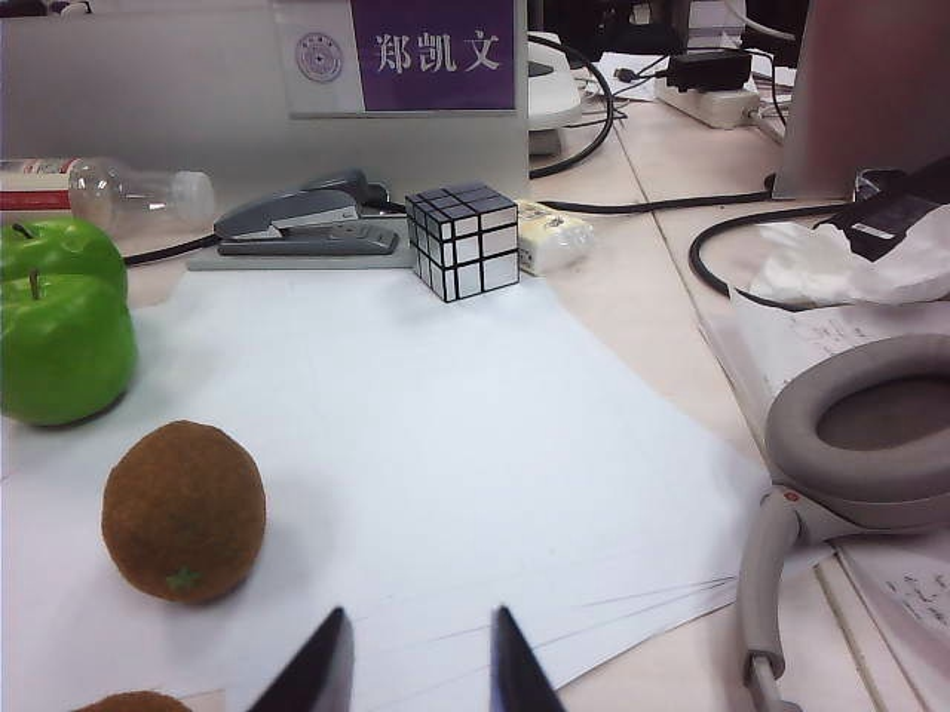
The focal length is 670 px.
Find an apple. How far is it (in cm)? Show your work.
Pixel: (67, 340)
Endpoints: (68, 275), (68, 422)
Size in the image = 422 − 275 = 147 px
True size ≈ 7.6 cm
Distance = focal length × true size ÷ size in the image = 670 × 7.6 ÷ 147 = 34.6 cm
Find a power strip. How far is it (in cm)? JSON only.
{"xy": [720, 110], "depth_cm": 75.6}
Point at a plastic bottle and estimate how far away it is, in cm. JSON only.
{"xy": [126, 200], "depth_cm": 55.3}
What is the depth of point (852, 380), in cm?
28.2
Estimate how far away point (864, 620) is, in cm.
23.6
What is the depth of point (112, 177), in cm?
54.6
